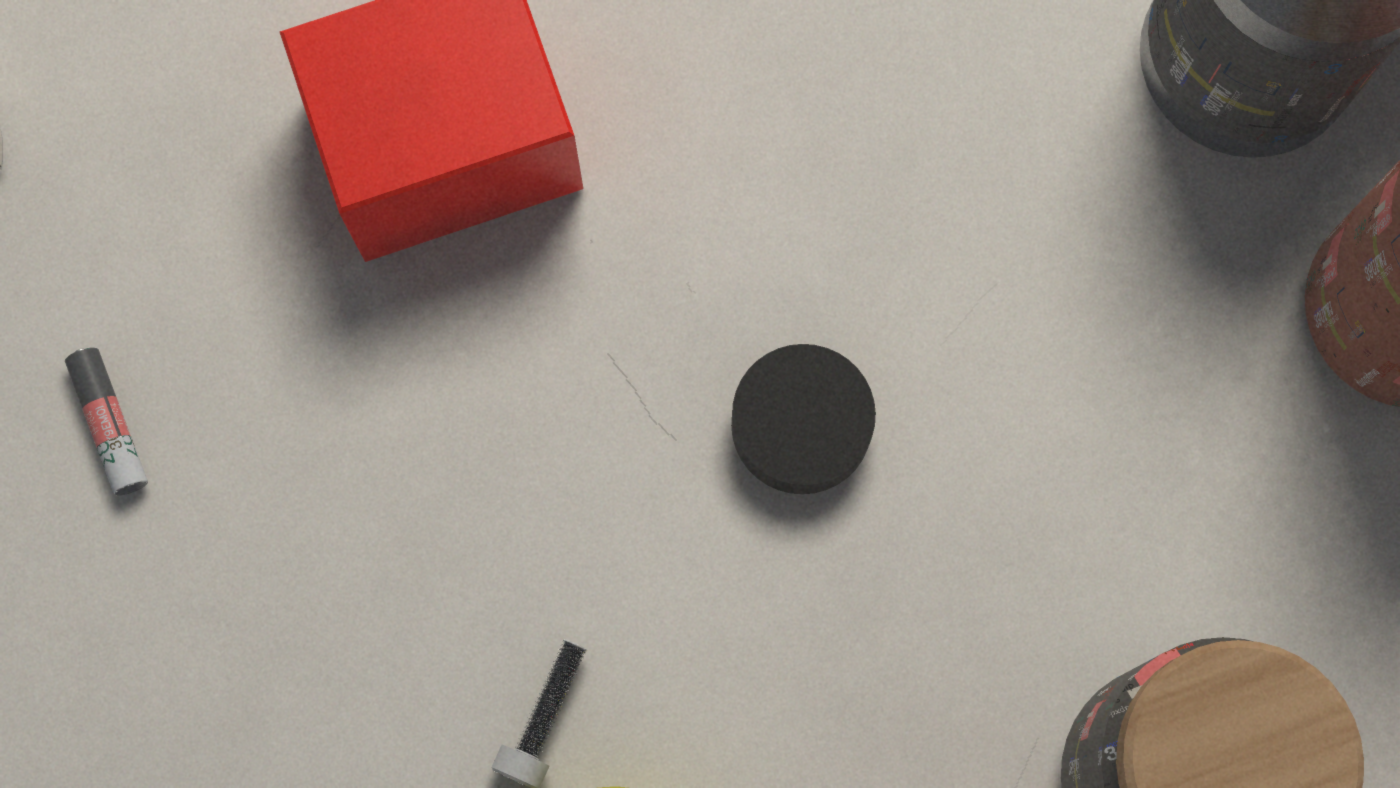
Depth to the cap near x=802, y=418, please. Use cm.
71.2
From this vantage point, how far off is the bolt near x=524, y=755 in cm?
69.5
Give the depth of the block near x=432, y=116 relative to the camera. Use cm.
69.1
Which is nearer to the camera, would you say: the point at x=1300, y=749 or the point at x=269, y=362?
point at x=1300, y=749
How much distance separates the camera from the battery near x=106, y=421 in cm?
71.9
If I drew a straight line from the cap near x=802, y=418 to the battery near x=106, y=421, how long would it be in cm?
20.5
